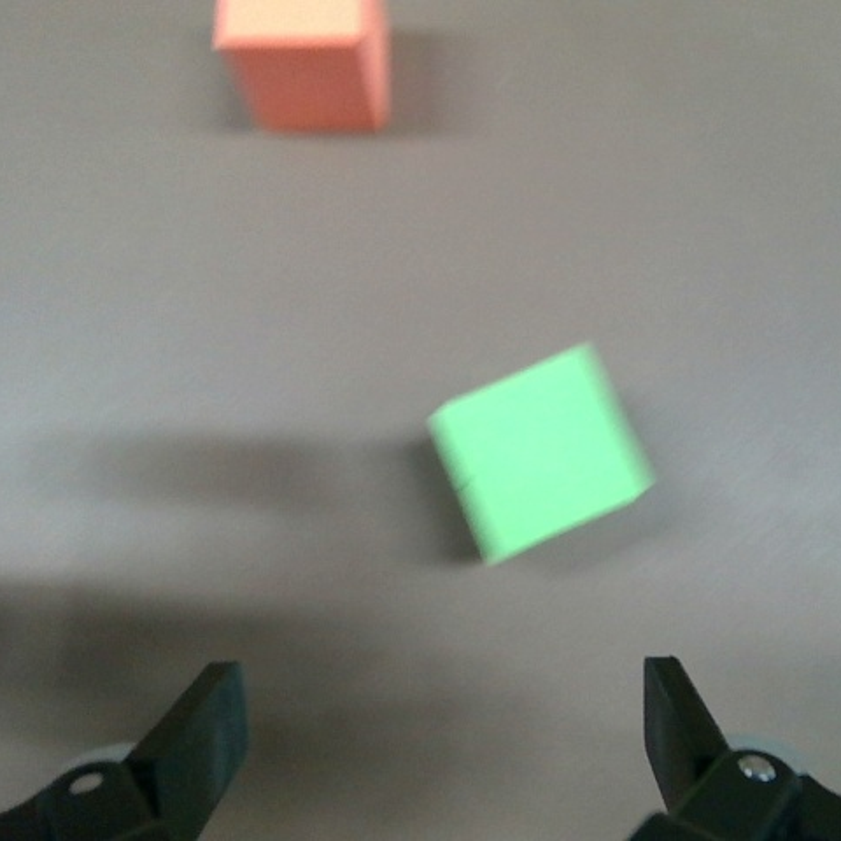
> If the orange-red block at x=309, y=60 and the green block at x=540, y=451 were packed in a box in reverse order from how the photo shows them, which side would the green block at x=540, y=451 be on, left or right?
left
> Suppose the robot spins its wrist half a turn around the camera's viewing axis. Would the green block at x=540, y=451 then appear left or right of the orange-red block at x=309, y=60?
left
